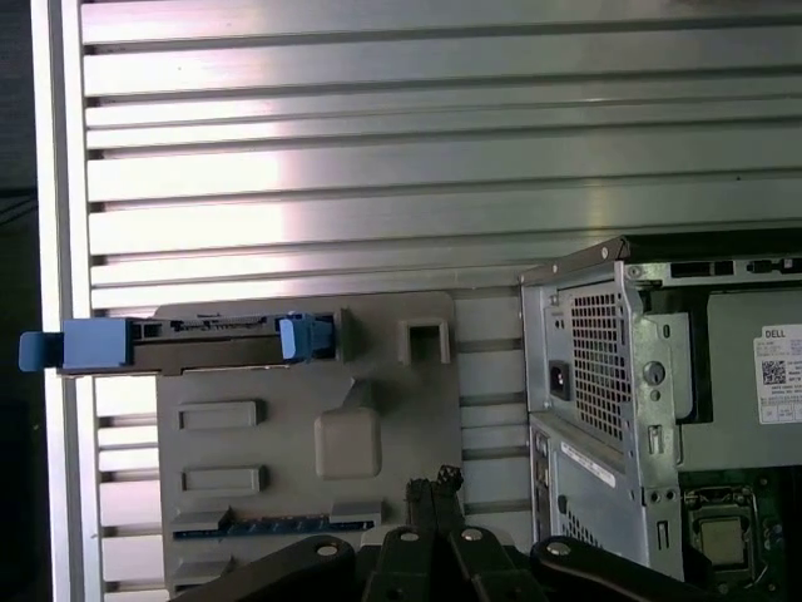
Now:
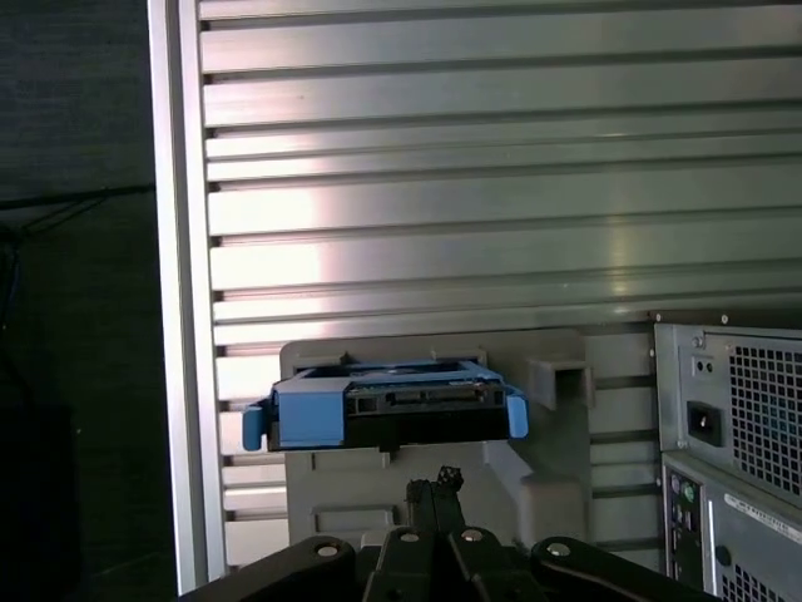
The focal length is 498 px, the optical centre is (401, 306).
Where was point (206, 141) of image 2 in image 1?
[86, 109]
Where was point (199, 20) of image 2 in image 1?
out of view
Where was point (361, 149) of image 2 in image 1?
[238, 118]
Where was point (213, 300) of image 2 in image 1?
[91, 264]
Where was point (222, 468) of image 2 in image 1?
[98, 429]
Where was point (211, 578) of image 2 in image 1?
[84, 540]
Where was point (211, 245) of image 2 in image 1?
[90, 210]
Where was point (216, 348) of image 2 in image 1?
[93, 310]
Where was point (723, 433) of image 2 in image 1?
[570, 386]
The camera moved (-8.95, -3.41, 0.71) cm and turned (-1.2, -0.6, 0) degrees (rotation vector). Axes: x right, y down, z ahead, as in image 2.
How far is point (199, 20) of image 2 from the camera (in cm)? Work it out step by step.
Match in image 1: out of view, so can't triangulate
Depth by eye ≈ 35.9 cm
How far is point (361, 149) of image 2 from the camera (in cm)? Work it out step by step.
Match in image 1: (238, 118)
Lens distortion: small
Without the rotation = (238, 118) rotated by (1.2, 0.6, 0) degrees = (242, 107)
Shift in x = 242 − 361 = -119 px
Pixels from centre = 242 − 401 = -159 px
Depth = (focal length × move right − pixels from centre × move ahead) / shift = (498 × (-8.95) − (-159) × 0.71) / (-119) = (-4457.1 − (-112.89)) / (-119) = -4344.21 / (-119) = 36.5 cm
